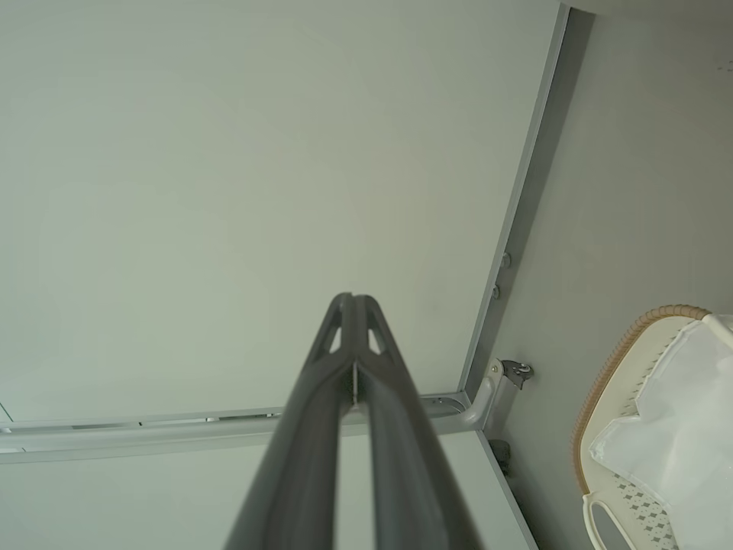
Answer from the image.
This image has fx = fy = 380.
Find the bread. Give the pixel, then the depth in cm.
Not visible.

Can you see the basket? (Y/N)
Y.

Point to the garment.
Not in view.

